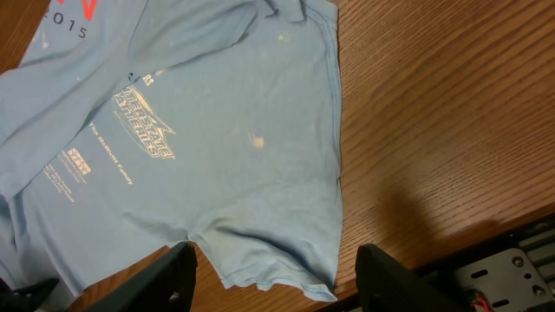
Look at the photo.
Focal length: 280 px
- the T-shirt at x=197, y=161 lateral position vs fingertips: left by 100 mm
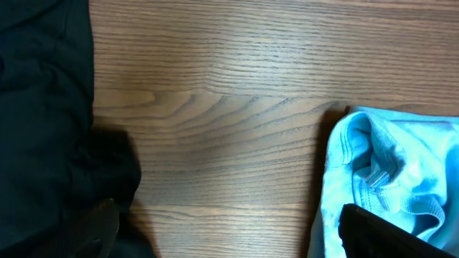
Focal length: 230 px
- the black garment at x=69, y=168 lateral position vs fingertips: left by 143 mm
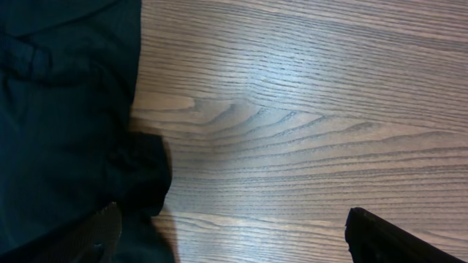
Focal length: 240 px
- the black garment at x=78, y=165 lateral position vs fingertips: left by 137 mm
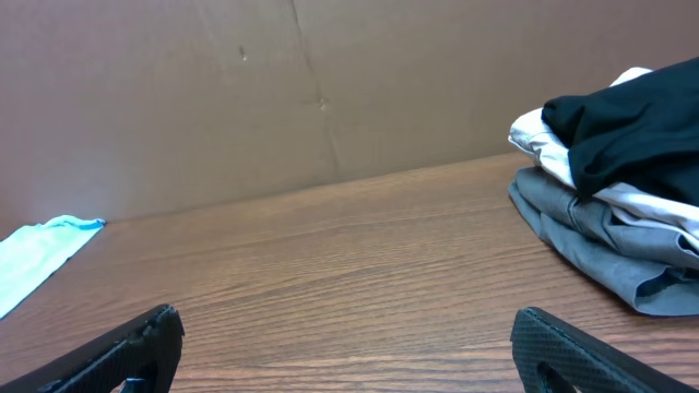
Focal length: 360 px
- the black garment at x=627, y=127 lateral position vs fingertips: right by 257 mm
